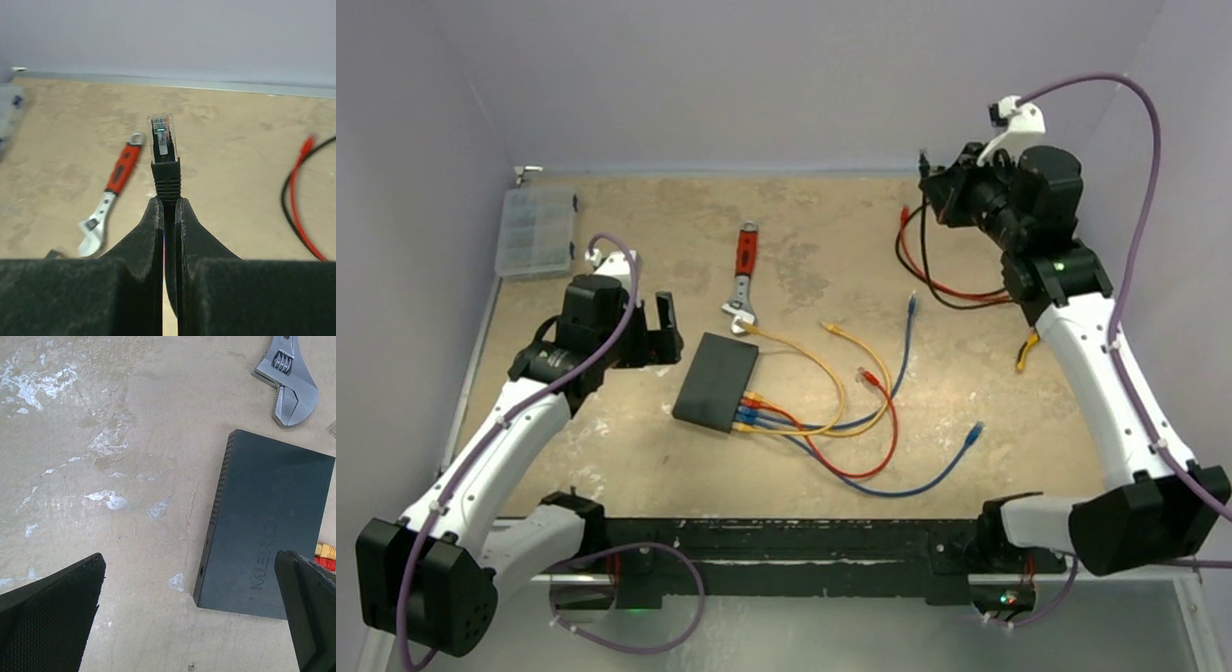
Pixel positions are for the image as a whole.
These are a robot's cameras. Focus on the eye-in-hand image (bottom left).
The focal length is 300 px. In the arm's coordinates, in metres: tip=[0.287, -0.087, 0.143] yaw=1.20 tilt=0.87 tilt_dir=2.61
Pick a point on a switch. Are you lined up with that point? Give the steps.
Switch: at (274, 524)
Where the gripper would land if it went straight down: (174, 533)
Offset right in the picture ≈ 0.088 m
Offset up in the picture ≈ 0.010 m
Picture right, in the arm's axes = (cos(yaw), sin(yaw)) = (cos(1.20), sin(1.20)) = (0.362, 0.932)
Picture up, in the arm's axes = (-sin(yaw), cos(yaw)) = (-0.932, 0.362)
Move = offset right × picture right + offset up × picture up = 0.088 × (0.362, 0.932) + 0.010 × (-0.932, 0.362) = (0.023, 0.086) m
New position = tip + move = (0.287, -0.087) + (0.023, 0.086) = (0.310, -0.001) m
Distance to move = √(0.023² + 0.086²) = 0.089 m
Lined up (within 0.02 m)? 0.089 ≥ 0.02, so no
